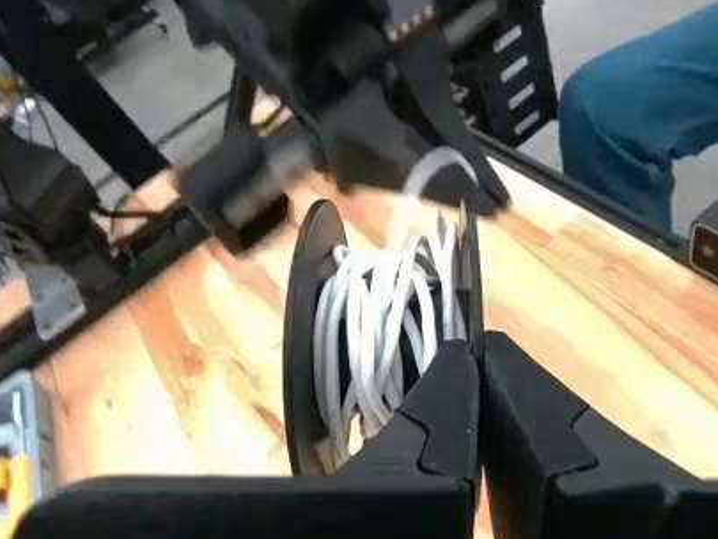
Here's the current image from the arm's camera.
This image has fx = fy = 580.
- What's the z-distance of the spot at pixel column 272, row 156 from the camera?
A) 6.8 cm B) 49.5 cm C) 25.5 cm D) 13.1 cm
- C
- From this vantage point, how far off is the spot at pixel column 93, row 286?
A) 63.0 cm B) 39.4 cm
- A
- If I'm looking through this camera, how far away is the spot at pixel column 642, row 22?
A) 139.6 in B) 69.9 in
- B
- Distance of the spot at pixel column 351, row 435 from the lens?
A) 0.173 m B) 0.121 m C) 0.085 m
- B
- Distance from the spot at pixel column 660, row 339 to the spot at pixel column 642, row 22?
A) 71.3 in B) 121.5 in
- A
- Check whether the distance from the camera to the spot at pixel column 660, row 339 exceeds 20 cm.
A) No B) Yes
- B
